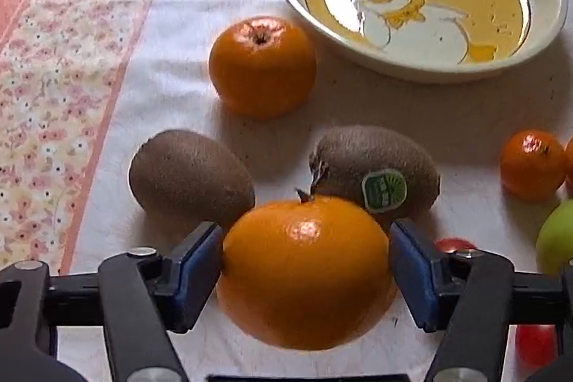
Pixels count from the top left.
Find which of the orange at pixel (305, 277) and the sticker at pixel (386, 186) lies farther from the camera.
The sticker.
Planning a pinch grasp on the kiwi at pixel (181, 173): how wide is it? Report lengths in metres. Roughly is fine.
Around 0.04 m.
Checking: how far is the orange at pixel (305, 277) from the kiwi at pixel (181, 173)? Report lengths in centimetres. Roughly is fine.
Around 13 cm.
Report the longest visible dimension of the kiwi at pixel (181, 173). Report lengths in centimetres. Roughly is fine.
Around 6 cm.
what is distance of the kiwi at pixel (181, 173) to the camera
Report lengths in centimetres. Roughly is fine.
Around 24 cm.
